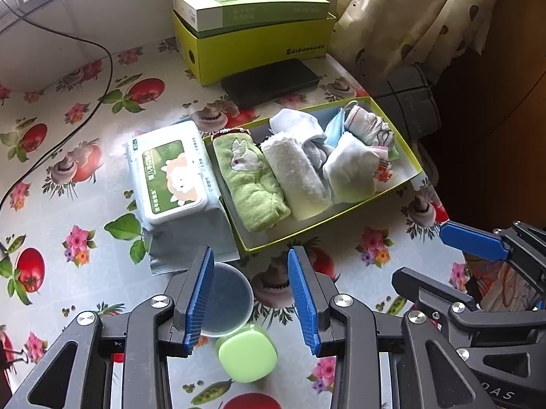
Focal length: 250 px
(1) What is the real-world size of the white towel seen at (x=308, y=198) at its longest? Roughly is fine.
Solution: Somewhere around 10 cm.
